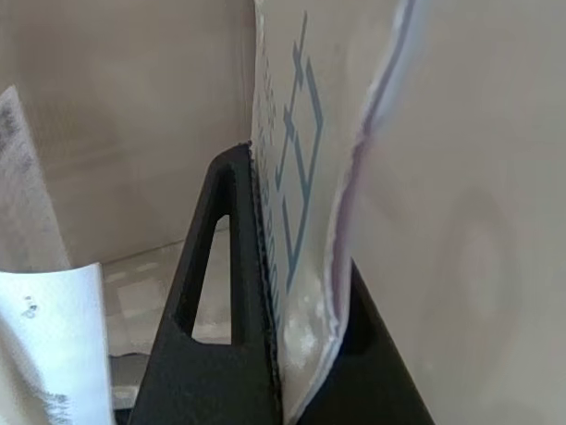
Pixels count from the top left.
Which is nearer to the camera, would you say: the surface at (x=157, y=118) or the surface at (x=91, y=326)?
The surface at (x=91, y=326) is nearer.

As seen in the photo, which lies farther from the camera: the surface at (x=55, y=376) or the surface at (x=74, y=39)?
The surface at (x=74, y=39).

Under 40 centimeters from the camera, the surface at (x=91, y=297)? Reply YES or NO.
YES

